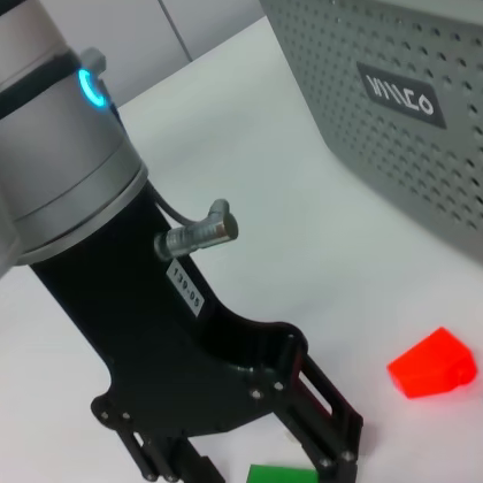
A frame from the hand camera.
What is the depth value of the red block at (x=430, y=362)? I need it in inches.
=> 11.7 inches.
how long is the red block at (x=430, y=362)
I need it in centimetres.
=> 3.4 centimetres.
